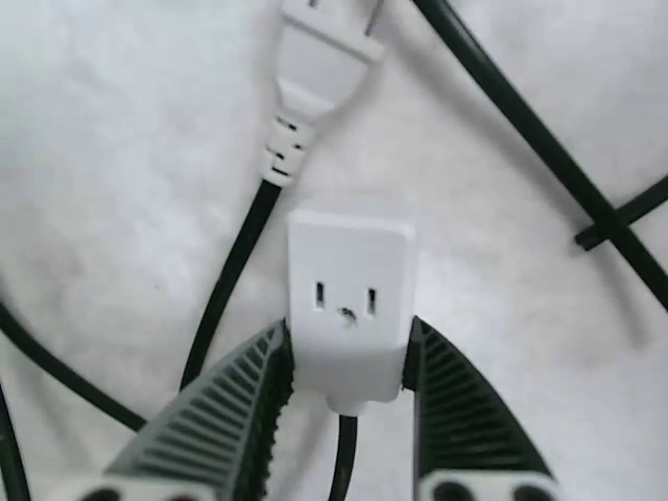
Say the depth of the white connector block at pixel x=351, y=247. Report lengths in cm. approx. 9.8 centimeters
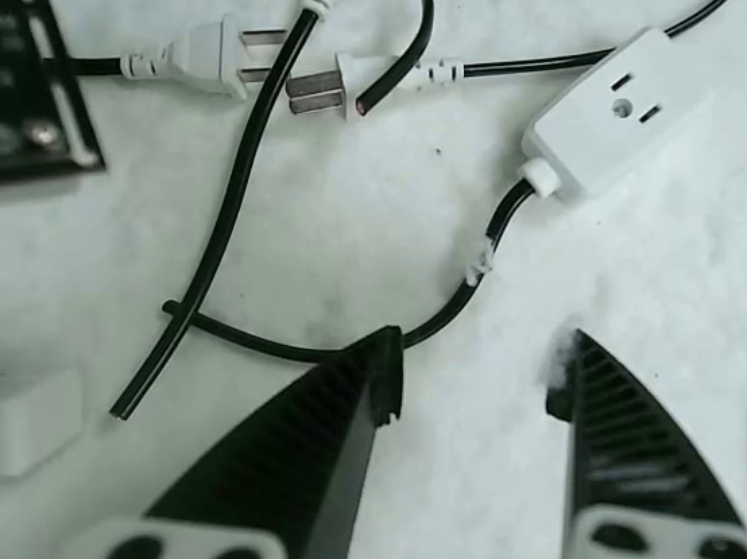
Say the depth of the white socket block at pixel x=43, y=406. Report lengths in cm. approx. 16.4 centimeters
